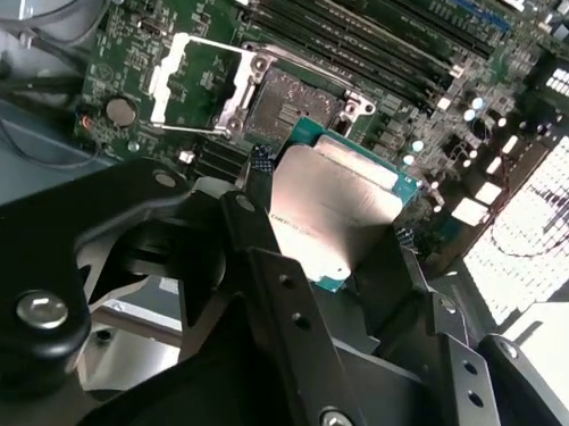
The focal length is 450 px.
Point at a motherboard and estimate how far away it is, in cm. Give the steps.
Position in the image: (411, 63)
Endpoints: (85, 83), (526, 83)
Span in pixels = 526 - 85 = 441 px
Physical span ≈ 31.0 cm
Depth = focal length * physical span / span in pixels = 450 * 31.0 / 441 = 31.6 cm
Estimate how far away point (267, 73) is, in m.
0.31
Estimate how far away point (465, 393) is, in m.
0.08
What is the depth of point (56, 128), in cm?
34.2
